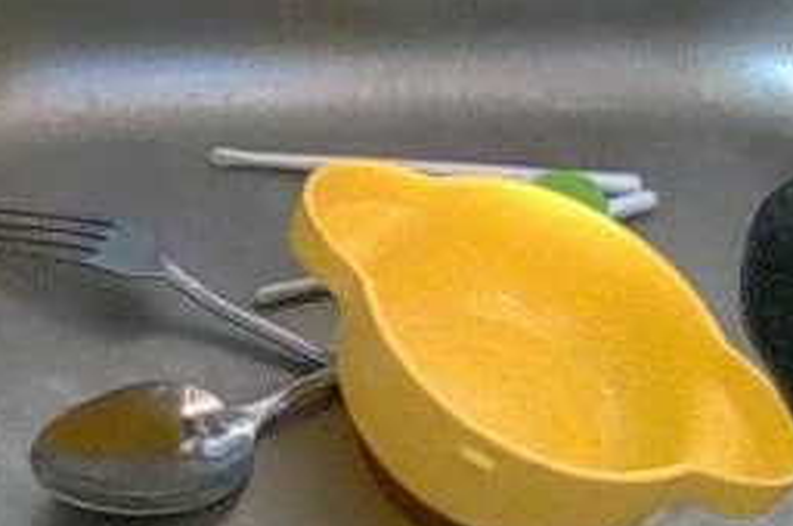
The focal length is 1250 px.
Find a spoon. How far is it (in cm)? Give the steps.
Location: (150, 450)
Edges: (181, 384), (191, 508)
Size in the image = sqrt((191 - 181)^2 + (508 - 384)^2) = 124 px
Actual size ≈ 3.3 cm
Depth = focal length * actual size / size in the image = 1250 * 3.3 / 124 = 33.3 cm
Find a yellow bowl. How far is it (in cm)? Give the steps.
Location: (543, 382)
Edges: (343, 164), (656, 508)
Size in the image = sqrt((656 - 343)^2 + (508 - 164)^2) = 465 px
Actual size ≈ 11.8 cm
Depth = focal length * actual size / size in the image = 1250 * 11.8 / 465 = 31.7 cm
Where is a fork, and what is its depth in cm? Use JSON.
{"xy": [116, 249], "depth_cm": 37.5}
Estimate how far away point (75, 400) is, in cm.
34.0
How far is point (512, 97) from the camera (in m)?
0.446
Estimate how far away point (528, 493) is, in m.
0.292
